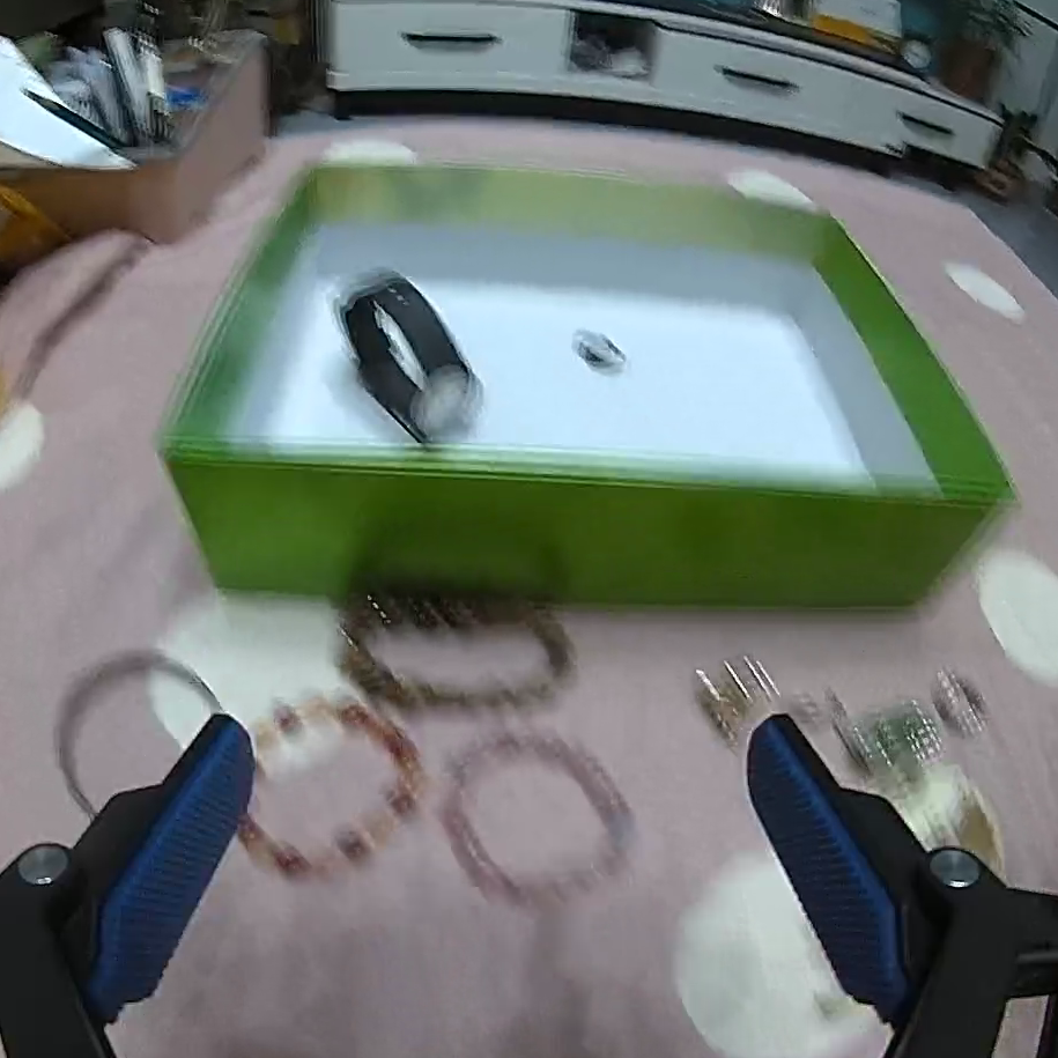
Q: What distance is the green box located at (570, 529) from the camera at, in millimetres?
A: 209mm
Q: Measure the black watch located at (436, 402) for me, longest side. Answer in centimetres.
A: 7.2cm
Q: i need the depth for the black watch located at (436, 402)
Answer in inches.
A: 10.8in
